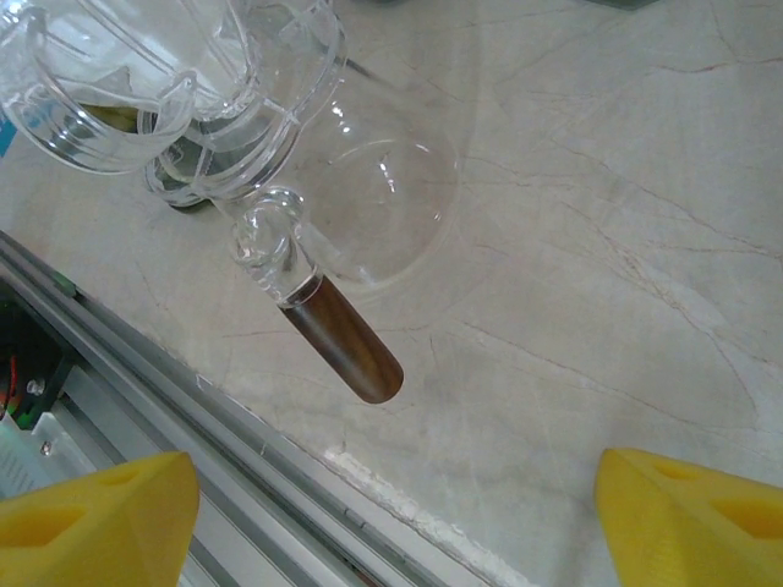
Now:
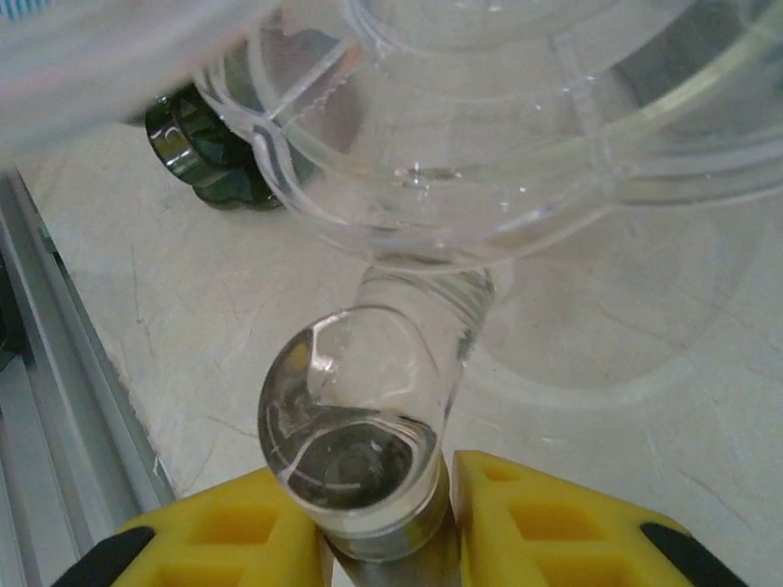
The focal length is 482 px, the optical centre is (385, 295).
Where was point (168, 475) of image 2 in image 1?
[208, 380]
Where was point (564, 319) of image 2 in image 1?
[408, 195]
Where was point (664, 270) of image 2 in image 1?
[451, 150]
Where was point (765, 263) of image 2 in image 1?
[495, 129]
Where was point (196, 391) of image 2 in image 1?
[211, 326]
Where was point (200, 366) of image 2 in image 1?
[208, 311]
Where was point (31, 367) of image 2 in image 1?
[87, 367]
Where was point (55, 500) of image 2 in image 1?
[137, 433]
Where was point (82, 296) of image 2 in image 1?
[110, 307]
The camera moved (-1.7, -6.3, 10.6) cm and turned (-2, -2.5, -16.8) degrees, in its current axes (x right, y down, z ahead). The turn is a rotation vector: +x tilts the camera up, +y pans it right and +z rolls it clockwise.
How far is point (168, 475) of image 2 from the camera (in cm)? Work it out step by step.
Match in image 1: (208, 380)
Lens distortion: small
Without the rotation = (208, 380) rotated by (2, 2.5, 16.8) degrees = (218, 311)
Shift in y = 311 - 475 = -164 px
Pixels from centre = 311 - 295 = 16 px
Depth = (focal length * move down - pixels from centre * move ahead) / shift = (482 * (-6.3) - 16 * 10.6) / (-164) = (-3036.6 - 169.6) / (-164) = -3206.2 / (-164) = 19.5 cm
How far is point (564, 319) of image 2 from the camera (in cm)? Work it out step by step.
Match in image 1: (408, 195)
Lens distortion: small
Without the rotation = (408, 195) rotated by (2, 2.5, 16.8) degrees = (460, 191)
Shift in y = 191 - 319 = -128 px
Pixels from centre = 191 - 295 = -104 px
Depth = (focal length * move down - pixels from centre * move ahead) / shift = (482 * (-6.3) - (-104) * 10.6) / (-128) = (-3036.6 - (-1102.4)) / (-128) = -1934.2 / (-128) = 15.1 cm
